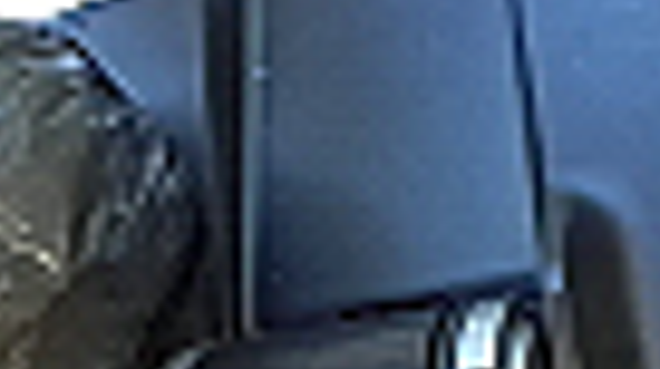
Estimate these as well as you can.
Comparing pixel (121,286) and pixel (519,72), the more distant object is pixel (519,72).
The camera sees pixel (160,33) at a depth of 22 inches.
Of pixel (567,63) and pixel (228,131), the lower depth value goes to pixel (567,63).
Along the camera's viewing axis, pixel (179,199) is 18 inches out.
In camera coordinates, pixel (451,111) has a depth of 20 inches.
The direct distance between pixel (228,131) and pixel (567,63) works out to 9 inches.
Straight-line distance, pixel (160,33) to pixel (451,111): 8 inches.
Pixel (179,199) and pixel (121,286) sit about 3 inches from each other.
